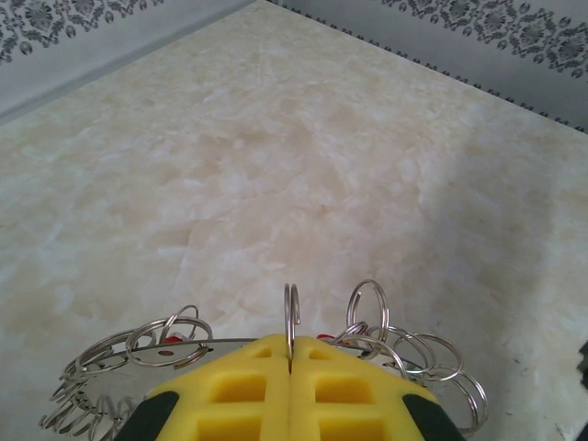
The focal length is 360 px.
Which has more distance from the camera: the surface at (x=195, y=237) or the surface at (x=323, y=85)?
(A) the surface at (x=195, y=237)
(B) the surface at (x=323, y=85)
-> B
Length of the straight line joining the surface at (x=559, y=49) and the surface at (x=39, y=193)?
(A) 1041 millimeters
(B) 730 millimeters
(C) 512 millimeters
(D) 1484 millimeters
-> B
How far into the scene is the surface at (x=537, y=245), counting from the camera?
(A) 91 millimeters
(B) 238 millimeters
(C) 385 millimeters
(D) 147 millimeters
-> C
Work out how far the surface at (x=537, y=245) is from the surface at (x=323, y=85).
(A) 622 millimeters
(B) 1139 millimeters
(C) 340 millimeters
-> C
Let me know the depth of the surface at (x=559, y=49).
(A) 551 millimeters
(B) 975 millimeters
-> A
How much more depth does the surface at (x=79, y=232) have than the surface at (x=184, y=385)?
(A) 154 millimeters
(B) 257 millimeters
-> B
